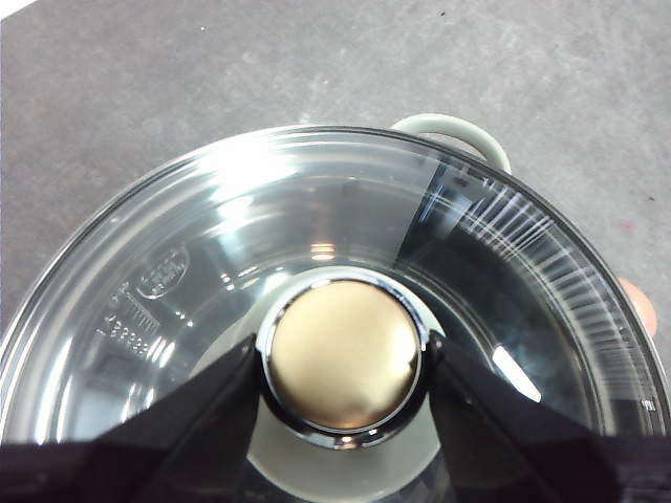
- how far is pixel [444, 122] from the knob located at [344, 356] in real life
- about 0.179 m
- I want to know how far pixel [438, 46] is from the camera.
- about 0.441 m
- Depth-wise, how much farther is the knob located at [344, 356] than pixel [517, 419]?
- about 0.027 m
